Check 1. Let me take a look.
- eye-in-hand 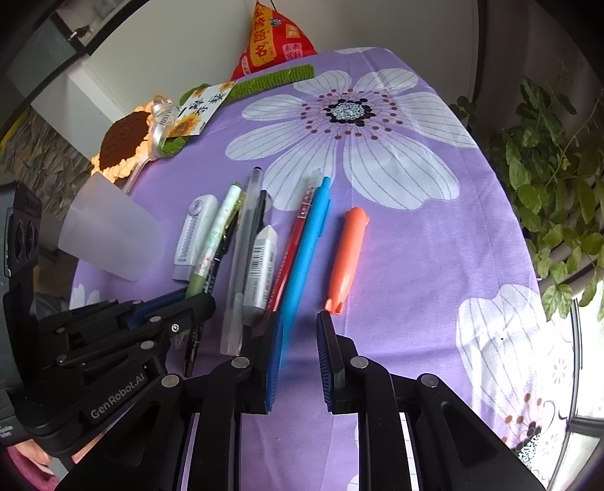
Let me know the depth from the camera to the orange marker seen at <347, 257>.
0.133 meters
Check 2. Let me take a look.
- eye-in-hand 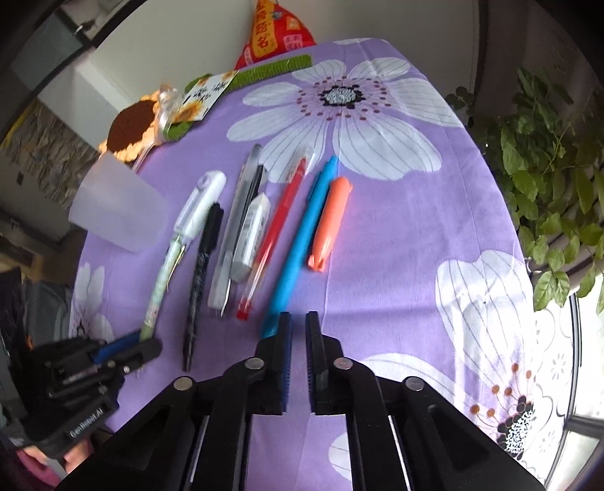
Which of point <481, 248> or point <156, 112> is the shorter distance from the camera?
point <481, 248>
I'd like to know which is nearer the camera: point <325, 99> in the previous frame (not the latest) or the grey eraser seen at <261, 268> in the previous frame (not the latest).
the grey eraser seen at <261, 268> in the previous frame (not the latest)
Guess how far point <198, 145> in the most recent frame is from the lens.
0.249 meters
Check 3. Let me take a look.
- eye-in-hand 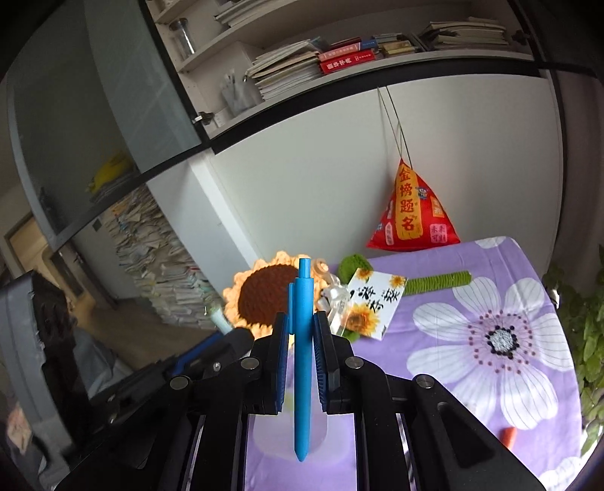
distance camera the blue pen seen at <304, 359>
0.118 meters
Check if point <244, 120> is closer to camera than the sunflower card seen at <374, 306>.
no
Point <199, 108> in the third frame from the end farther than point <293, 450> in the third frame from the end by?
0.145 meters
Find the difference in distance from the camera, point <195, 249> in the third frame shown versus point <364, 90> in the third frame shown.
0.353 meters
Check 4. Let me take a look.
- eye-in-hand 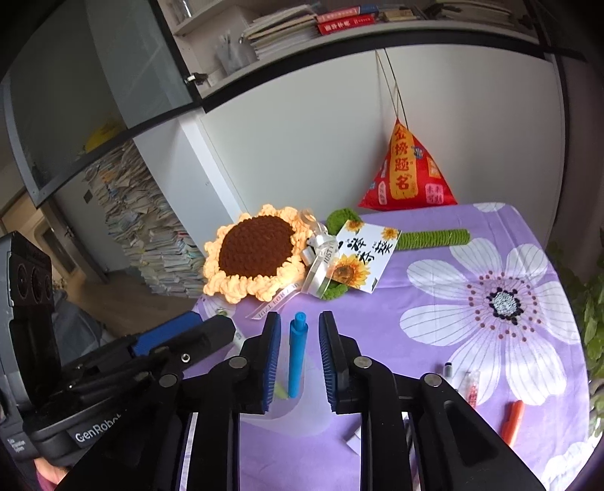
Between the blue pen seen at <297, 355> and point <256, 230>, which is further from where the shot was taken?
point <256, 230>
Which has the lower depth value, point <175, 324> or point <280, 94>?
point <175, 324>
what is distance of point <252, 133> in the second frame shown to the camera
0.220 meters
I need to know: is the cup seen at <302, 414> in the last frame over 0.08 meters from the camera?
yes
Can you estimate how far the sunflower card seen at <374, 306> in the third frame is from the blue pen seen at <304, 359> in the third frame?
0.224 meters
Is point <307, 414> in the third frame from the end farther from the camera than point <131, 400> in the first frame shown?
yes
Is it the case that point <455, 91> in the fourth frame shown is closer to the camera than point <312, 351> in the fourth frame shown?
no
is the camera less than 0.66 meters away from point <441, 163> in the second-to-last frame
yes
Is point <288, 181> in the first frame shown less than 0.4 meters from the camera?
yes
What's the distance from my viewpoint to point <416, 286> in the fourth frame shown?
0.263 meters
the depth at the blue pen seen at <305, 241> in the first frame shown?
0.143 meters
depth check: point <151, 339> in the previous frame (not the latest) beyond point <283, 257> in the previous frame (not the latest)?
yes
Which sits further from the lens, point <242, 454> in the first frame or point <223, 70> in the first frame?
point <223, 70> in the first frame
